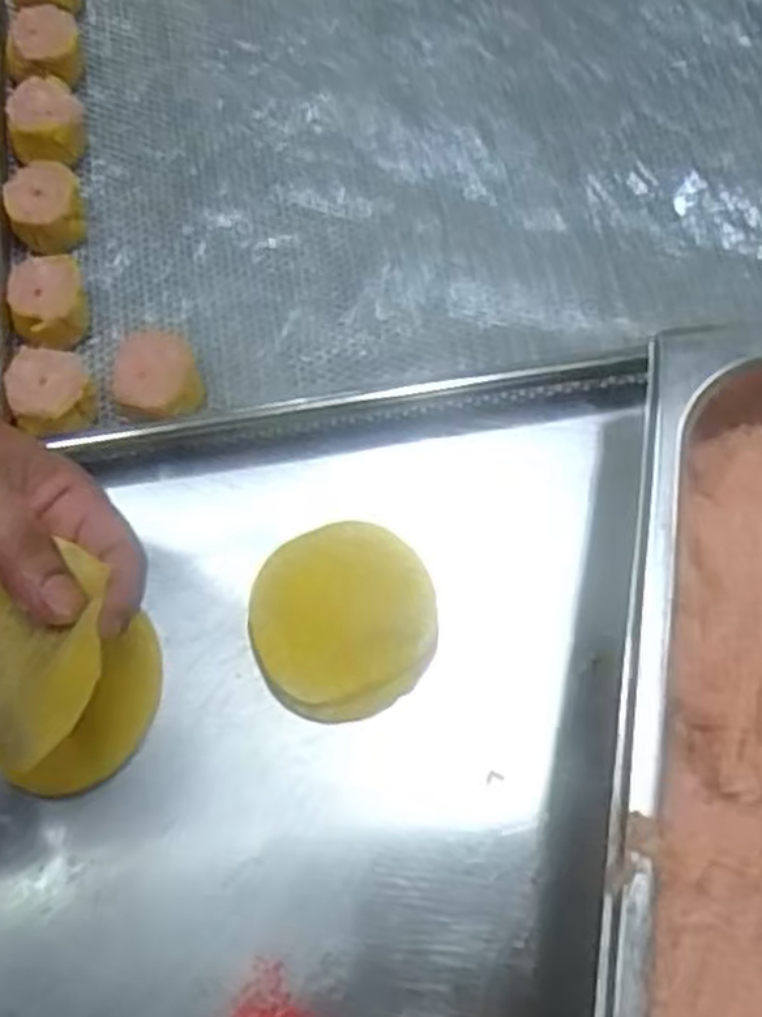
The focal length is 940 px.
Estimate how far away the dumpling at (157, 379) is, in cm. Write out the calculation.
Edges: (109, 378), (202, 378)
Actual size: about 4.3 cm
Apparent size = 202 - 109 = 93 px
Depth = focal length * actual size / apparent size = 940 * 4.3 / 93 = 43.5 cm
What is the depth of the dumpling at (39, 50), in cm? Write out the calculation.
Edges: (45, 4), (45, 76)
Actual size: about 3.8 cm
Apparent size = 76 - 4 = 72 px
Depth = focal length * actual size / apparent size = 940 * 3.8 / 72 = 49.6 cm
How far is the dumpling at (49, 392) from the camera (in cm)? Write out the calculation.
Edges: (3, 391), (95, 391)
Actual size: about 4.2 cm
Apparent size = 95 - 3 = 92 px
Depth = focal length * actual size / apparent size = 940 * 4.2 / 92 = 42.9 cm
